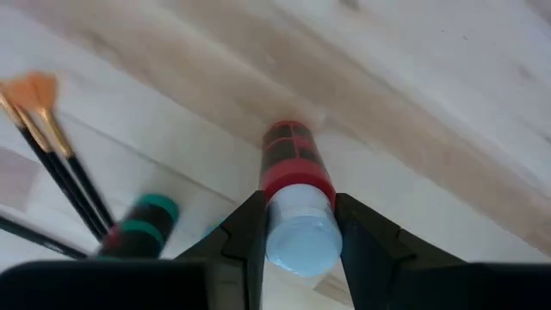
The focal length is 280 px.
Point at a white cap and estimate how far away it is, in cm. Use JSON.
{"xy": [305, 239], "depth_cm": 8.8}
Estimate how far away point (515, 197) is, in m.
0.21
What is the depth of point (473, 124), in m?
0.18
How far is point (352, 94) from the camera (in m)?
0.17
